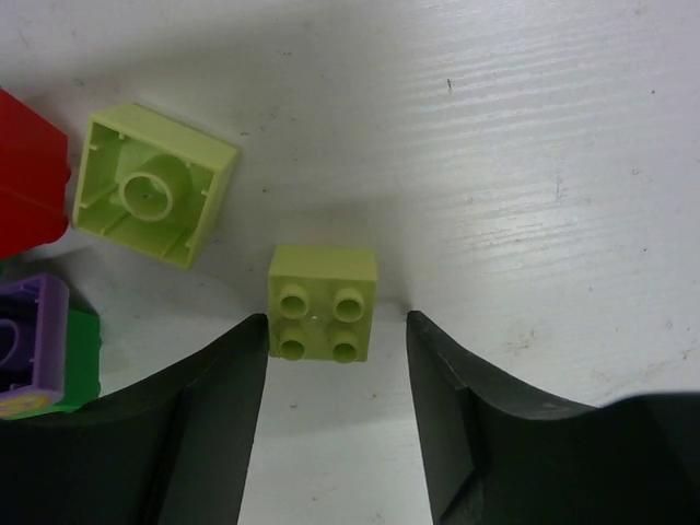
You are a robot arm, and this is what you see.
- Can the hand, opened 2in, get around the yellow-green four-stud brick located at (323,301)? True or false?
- true
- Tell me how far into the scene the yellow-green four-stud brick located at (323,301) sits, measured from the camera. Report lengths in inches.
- Its depth is about 5in.
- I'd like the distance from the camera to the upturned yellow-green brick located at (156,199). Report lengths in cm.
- Depth: 11cm.
